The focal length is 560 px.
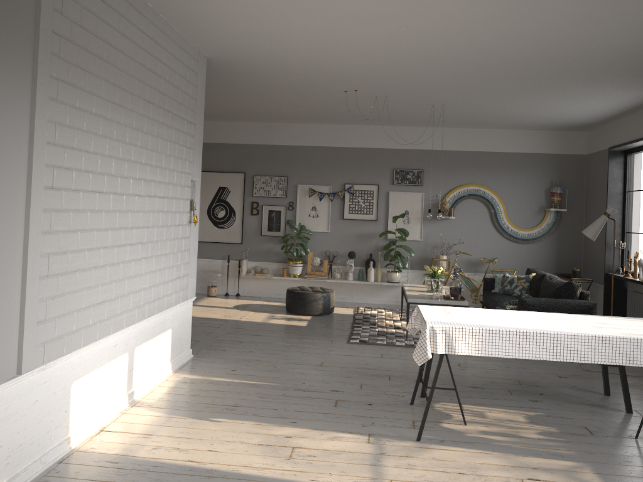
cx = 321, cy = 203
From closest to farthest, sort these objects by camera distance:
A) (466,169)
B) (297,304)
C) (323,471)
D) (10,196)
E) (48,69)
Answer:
(10,196) < (48,69) < (323,471) < (297,304) < (466,169)

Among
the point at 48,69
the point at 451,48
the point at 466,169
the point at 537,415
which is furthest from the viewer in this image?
the point at 466,169

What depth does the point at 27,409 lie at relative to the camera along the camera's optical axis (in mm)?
2925

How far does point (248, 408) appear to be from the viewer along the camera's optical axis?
13.6 feet

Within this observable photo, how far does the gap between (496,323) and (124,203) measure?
271cm

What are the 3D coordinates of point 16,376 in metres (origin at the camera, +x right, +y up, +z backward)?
(-1.54, -0.88, -2.81)

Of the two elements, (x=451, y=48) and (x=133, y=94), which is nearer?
(x=133, y=94)

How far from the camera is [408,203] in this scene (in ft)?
30.5

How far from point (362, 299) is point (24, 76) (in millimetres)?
7281

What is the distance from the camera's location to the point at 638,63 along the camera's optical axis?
514cm

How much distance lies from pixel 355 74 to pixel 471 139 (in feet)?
12.7

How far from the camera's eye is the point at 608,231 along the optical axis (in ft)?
26.5

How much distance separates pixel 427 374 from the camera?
459 cm

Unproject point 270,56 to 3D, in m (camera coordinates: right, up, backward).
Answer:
(-0.50, 1.44, -5.46)

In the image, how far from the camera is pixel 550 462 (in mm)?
3444

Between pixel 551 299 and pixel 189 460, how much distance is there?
4.80 metres

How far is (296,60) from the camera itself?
5556 mm

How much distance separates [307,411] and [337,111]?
16.5 ft

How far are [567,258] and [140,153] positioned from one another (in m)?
7.39

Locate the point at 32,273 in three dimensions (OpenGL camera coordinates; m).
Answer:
(-1.50, -0.37, -2.88)

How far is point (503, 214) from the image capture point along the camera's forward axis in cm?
914

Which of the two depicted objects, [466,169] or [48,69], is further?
[466,169]

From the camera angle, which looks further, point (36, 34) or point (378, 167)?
point (378, 167)
